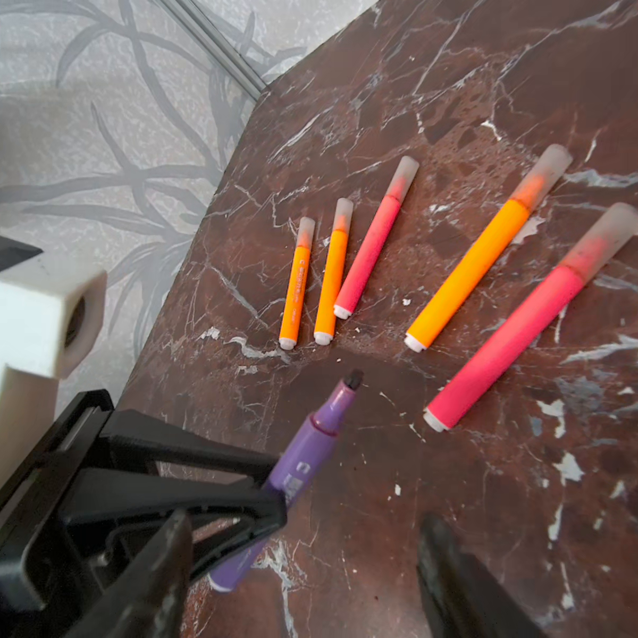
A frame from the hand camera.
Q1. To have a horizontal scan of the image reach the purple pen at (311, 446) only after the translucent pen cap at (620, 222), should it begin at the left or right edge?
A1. right

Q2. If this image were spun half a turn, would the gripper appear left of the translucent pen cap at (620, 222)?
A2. no

